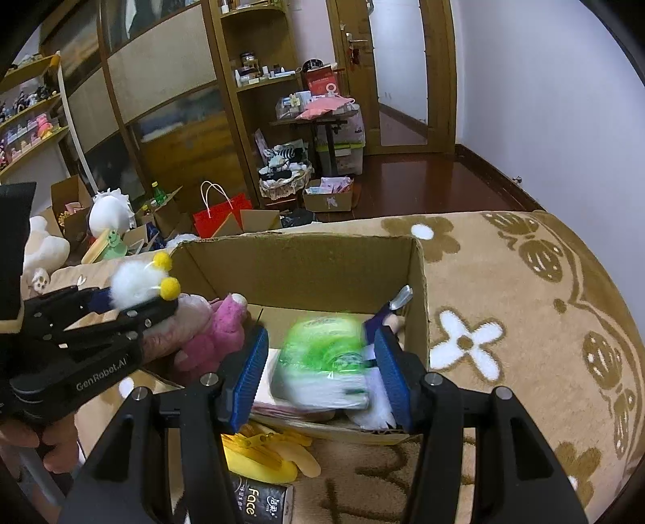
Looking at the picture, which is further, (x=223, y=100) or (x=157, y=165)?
(x=157, y=165)

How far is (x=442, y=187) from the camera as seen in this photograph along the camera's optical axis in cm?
137.3

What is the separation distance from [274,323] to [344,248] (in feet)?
0.429

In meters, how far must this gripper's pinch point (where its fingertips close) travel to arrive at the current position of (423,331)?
0.060

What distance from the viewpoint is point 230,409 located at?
0.063 m

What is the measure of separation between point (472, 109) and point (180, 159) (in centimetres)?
203.5

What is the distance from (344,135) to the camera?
49.76 inches

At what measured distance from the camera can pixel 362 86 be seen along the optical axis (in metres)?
1.376

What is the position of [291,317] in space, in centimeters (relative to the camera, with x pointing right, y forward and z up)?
(-3.5, 28.1, -5.7)

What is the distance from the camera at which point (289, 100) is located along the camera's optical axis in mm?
1025

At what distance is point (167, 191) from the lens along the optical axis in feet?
4.285

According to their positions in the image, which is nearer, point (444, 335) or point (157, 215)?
point (444, 335)

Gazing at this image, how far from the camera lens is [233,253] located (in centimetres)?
23.8

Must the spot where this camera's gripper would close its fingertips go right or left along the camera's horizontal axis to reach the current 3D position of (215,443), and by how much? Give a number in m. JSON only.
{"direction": "left", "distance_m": 0.028}

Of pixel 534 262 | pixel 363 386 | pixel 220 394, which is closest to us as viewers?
pixel 220 394

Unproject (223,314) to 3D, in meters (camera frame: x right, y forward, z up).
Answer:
(-0.095, 0.226, -0.046)

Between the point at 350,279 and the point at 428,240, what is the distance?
0.551 ft

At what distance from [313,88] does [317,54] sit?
284 mm

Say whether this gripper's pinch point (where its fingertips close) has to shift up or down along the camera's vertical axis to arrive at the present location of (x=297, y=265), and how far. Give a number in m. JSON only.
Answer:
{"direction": "up", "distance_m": 0.039}

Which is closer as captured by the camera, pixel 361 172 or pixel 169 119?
pixel 169 119

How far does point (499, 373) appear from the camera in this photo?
180mm

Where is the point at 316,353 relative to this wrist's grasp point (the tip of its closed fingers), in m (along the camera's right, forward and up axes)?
(-0.005, 0.023, -0.018)

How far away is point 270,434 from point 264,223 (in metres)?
0.750

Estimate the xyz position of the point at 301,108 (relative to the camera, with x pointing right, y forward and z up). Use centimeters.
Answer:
(-9.5, 100.6, 75.7)

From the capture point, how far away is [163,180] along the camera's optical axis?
1.256 metres

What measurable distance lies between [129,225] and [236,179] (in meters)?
0.661

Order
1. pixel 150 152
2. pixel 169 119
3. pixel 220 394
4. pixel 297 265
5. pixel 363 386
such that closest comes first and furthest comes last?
pixel 220 394 < pixel 363 386 < pixel 297 265 < pixel 169 119 < pixel 150 152
